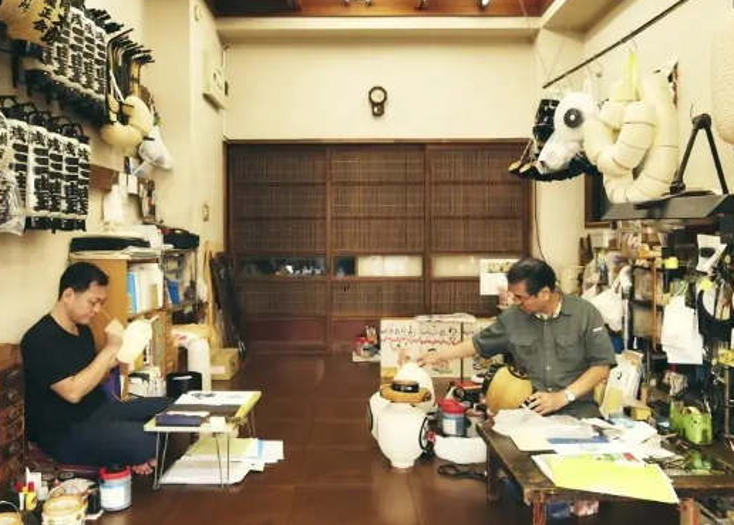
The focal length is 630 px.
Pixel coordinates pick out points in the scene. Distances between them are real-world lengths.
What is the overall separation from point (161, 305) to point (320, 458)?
1802 millimetres

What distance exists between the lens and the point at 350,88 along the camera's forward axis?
7090 mm

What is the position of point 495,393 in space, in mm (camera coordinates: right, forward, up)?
(672, 3319, -684)

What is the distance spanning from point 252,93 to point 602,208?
3.98 meters

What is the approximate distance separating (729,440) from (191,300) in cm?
421

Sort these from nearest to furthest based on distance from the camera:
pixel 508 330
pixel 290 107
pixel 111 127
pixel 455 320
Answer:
pixel 508 330, pixel 111 127, pixel 455 320, pixel 290 107

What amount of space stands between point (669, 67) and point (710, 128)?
1.04 metres

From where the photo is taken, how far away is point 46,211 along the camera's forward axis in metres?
3.13

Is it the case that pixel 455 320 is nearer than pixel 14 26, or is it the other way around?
pixel 14 26

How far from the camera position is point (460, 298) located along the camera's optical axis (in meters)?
7.18

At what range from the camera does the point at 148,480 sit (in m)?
3.30

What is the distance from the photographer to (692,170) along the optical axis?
15.2ft

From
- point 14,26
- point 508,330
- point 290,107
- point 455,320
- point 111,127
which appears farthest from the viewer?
point 290,107

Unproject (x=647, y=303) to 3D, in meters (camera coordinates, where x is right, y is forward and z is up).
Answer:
(1.97, 4.46, -0.29)

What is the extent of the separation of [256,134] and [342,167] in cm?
102

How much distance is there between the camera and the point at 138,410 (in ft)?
11.5

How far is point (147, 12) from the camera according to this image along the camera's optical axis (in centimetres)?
553

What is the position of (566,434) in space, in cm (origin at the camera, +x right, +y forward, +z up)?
(83, 264, -72)

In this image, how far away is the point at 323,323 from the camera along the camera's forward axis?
712 centimetres

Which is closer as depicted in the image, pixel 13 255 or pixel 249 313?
pixel 13 255

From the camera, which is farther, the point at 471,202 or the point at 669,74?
the point at 471,202

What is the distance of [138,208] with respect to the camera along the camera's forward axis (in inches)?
202

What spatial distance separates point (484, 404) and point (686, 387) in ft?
4.39
